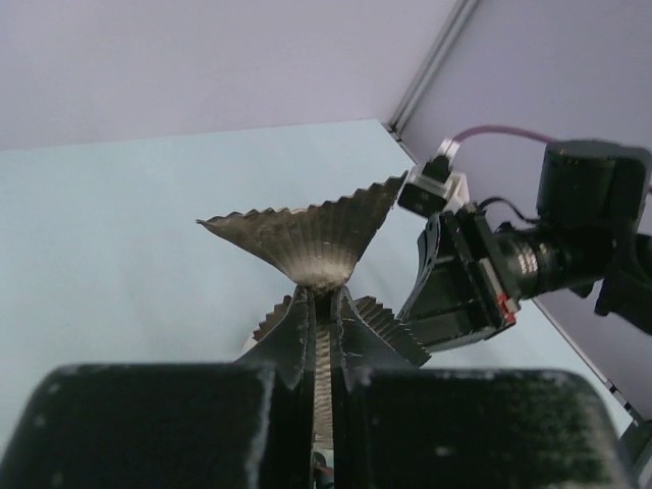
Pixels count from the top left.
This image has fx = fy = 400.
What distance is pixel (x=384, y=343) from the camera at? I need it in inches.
3.6

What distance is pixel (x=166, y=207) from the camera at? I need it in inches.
20.5

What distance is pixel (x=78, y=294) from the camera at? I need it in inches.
16.4

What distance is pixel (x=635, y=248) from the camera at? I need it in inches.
11.3

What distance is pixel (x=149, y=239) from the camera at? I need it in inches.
19.0

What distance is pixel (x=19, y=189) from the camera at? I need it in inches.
18.2

